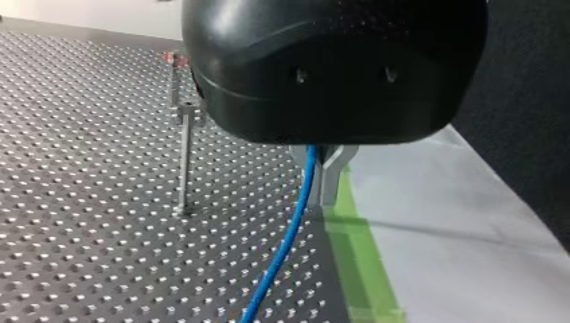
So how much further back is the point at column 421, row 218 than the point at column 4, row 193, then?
~0.093 m.
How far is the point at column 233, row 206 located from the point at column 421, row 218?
~0.224 m.
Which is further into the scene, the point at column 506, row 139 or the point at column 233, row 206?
The point at column 506, row 139.
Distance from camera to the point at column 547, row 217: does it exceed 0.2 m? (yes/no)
Yes.
